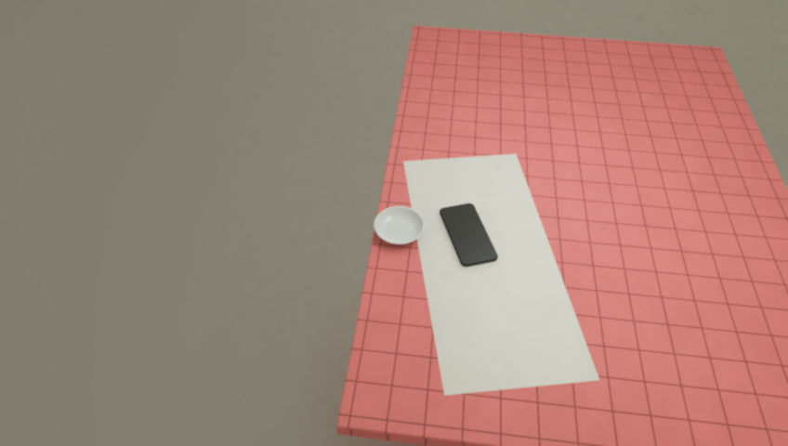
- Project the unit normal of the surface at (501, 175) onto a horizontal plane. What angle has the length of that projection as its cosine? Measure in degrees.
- 90°.
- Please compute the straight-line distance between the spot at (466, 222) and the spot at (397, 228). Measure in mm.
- 132 millimeters.
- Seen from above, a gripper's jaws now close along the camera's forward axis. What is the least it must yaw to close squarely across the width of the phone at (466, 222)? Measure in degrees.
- 76°.
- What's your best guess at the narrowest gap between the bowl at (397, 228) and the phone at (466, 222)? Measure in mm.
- 41 millimeters.
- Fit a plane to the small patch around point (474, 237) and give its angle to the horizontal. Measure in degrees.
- 0°.
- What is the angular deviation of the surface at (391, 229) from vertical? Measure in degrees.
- 90°.
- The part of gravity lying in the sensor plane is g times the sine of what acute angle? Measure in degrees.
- 42°.
